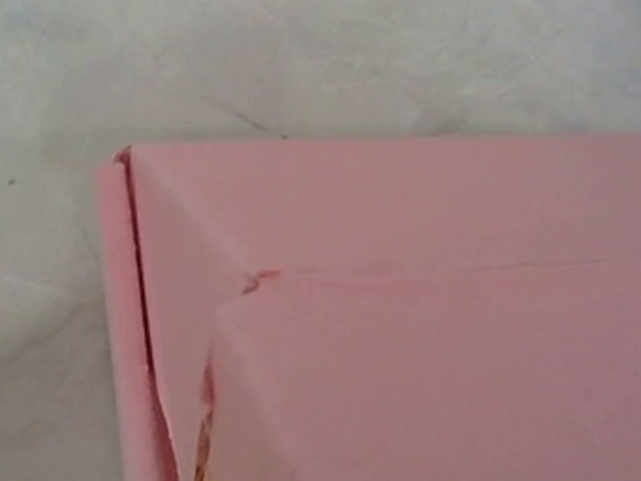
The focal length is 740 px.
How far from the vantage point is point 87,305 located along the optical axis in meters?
0.174

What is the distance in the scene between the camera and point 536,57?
0.858 feet

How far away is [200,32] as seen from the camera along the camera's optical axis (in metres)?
0.227

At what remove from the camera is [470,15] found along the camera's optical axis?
0.263m

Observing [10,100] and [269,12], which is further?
[269,12]

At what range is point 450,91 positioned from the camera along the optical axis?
243 mm

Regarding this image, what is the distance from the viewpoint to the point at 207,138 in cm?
20.9

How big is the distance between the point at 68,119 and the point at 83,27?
35mm

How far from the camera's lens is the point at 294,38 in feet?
0.774

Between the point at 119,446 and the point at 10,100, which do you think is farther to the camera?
the point at 10,100

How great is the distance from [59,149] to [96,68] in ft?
0.101

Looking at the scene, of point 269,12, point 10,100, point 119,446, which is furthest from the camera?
point 269,12

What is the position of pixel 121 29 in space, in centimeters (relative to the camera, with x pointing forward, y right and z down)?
(21.9, -6.0, -6.4)

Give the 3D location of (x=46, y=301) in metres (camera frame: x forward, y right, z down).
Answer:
(0.172, -0.066, 0.015)

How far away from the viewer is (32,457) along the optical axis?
154mm

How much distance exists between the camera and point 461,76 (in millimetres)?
247

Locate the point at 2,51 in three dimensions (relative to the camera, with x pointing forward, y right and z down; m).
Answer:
(0.204, -0.091, -0.054)

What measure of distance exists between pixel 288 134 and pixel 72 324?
0.084 metres

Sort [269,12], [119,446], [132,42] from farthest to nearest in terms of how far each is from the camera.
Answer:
1. [269,12]
2. [132,42]
3. [119,446]

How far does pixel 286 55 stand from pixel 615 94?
0.375 ft

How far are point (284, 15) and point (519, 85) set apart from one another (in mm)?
81

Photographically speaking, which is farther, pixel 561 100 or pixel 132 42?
pixel 561 100

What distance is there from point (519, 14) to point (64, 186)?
172 millimetres
